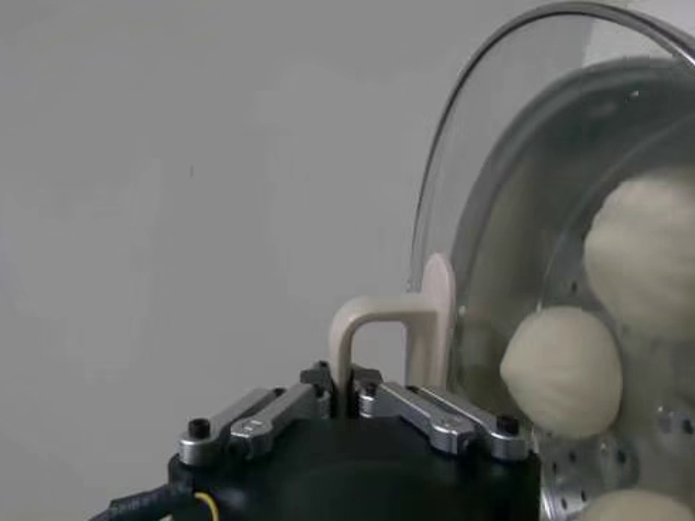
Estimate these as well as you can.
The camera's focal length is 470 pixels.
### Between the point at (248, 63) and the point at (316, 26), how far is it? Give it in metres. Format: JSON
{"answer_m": 0.083}

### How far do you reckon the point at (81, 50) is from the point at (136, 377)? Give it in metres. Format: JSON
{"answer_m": 0.384}

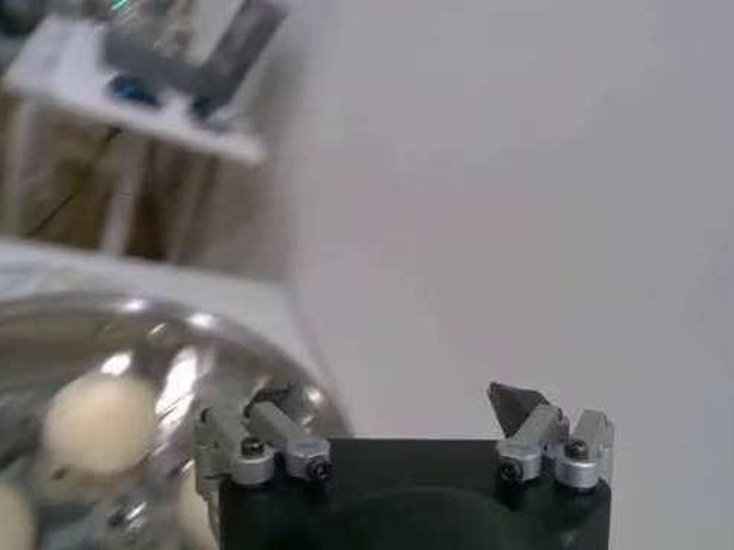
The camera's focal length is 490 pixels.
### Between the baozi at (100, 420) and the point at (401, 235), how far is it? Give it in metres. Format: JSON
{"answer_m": 0.446}

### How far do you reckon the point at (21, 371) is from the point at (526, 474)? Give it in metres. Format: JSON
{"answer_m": 0.382}

